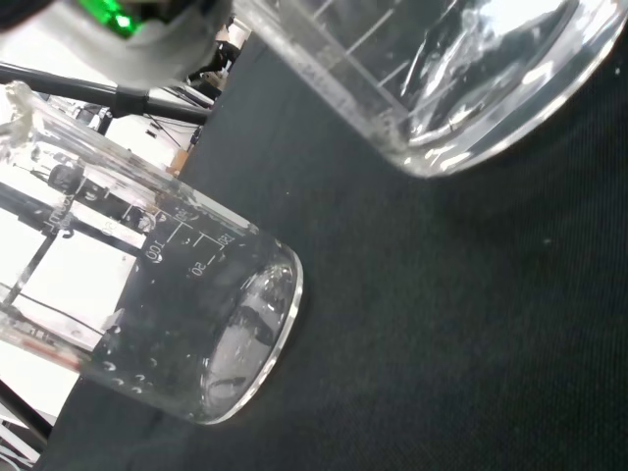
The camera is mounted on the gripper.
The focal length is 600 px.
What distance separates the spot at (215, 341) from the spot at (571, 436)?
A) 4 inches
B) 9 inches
A
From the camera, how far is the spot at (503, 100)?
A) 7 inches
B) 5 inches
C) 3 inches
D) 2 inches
B
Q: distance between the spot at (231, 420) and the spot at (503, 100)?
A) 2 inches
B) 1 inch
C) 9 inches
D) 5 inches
D
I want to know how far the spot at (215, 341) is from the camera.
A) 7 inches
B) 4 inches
A
